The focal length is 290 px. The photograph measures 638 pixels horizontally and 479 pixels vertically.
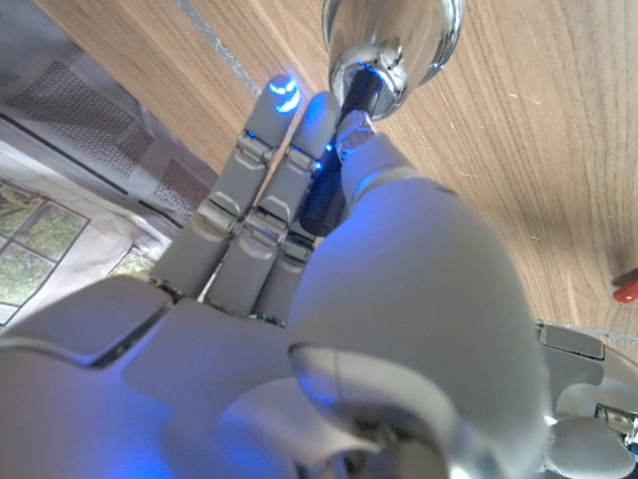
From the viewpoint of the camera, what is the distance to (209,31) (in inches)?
12.68

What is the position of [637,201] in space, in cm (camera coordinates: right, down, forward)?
(28.4, -3.1, 29.6)

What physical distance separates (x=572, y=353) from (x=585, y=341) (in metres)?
0.018

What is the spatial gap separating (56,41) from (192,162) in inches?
9.82

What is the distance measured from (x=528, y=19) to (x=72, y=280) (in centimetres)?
53.8

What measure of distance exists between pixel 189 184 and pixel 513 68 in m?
0.491

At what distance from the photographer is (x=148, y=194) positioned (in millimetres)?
469

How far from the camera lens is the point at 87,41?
419 millimetres

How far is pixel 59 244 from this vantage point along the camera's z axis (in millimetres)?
367

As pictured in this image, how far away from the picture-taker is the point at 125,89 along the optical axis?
0.486 m

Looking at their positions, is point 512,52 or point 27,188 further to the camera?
point 27,188

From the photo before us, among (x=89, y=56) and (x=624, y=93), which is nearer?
(x=624, y=93)

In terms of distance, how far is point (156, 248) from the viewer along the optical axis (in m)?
0.462

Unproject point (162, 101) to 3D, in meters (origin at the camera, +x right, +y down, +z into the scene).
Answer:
(-0.257, -0.208, 0.467)

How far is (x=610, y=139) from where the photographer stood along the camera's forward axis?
0.260 meters

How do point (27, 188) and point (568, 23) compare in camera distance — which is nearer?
point (568, 23)

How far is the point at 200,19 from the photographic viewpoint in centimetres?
31.4

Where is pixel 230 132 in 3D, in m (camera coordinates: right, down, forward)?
(-0.142, -0.156, 0.460)

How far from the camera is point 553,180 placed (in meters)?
0.310

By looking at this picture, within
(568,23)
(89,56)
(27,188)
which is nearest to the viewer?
(568,23)

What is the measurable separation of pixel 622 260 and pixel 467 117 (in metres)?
0.245

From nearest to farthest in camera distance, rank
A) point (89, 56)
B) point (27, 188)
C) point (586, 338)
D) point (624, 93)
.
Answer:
1. point (624, 93)
2. point (586, 338)
3. point (27, 188)
4. point (89, 56)

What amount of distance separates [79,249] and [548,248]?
0.614 metres
